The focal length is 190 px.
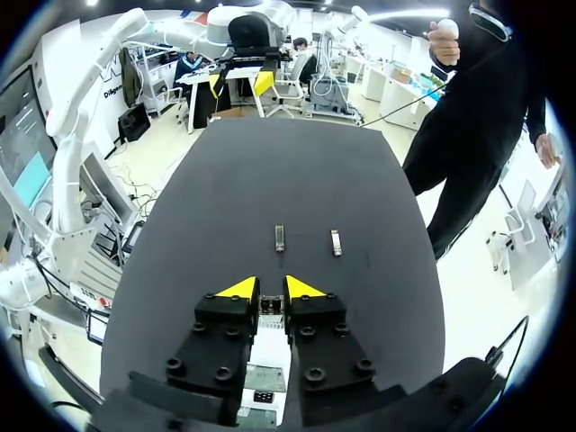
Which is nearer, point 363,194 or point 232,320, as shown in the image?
point 232,320

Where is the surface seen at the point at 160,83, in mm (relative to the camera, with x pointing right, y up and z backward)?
(-2276, 2482, -2570)

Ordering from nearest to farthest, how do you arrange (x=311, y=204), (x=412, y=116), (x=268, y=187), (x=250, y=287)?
(x=250, y=287)
(x=311, y=204)
(x=268, y=187)
(x=412, y=116)

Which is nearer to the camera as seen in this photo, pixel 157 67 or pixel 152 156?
pixel 152 156

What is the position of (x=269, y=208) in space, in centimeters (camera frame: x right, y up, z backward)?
(-1.6, 0.4, -40.2)

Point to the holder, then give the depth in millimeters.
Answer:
(264, 372), 179 millimeters

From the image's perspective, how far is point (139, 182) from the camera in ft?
5.32

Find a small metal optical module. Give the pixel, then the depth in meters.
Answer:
[271, 306], 0.117 meters

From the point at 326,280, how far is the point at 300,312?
247 millimetres

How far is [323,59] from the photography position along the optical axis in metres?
1.97

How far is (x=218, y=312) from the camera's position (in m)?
0.08

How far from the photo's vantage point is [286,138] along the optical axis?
22.39 inches

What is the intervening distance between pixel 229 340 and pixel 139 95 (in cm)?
378.3

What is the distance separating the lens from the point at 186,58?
1.75 meters

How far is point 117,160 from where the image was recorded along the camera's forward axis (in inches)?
76.97

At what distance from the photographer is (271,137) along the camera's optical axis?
573 mm

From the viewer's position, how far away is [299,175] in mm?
461

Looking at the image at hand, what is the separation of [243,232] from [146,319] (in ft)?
0.87

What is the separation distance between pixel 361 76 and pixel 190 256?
5.52 metres
